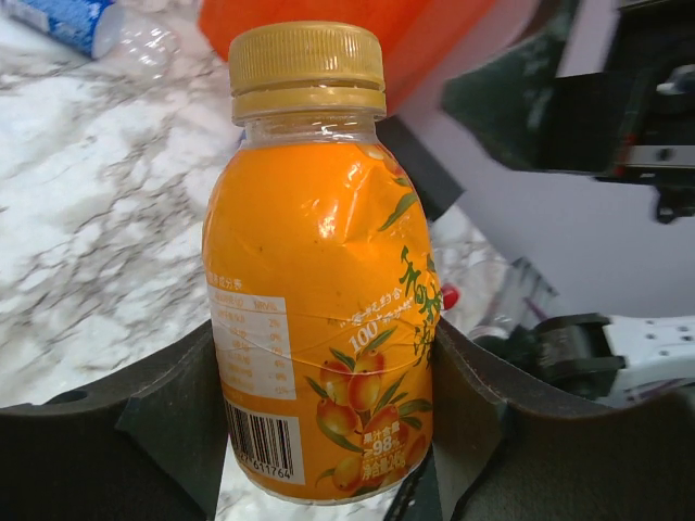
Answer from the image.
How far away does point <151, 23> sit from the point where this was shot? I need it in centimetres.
41.6
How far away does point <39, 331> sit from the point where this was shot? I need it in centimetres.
28.0
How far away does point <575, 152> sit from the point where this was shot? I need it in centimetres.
20.3
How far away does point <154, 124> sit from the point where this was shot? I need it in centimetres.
42.8
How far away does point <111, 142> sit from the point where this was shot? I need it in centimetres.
38.8
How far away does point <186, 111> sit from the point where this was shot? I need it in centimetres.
46.4
